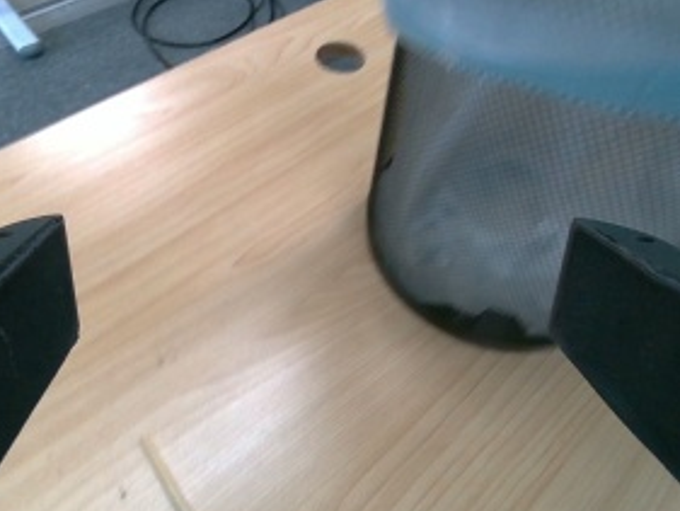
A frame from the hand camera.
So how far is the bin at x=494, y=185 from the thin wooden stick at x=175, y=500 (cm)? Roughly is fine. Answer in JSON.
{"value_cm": 24}
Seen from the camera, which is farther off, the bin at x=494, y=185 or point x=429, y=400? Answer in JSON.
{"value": "point x=429, y=400"}
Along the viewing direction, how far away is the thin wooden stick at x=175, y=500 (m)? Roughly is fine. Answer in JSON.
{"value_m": 0.29}
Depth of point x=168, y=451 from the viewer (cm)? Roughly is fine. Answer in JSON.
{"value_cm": 30}
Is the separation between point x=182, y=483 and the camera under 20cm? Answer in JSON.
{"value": false}
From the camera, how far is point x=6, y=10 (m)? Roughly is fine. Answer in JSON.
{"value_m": 1.38}
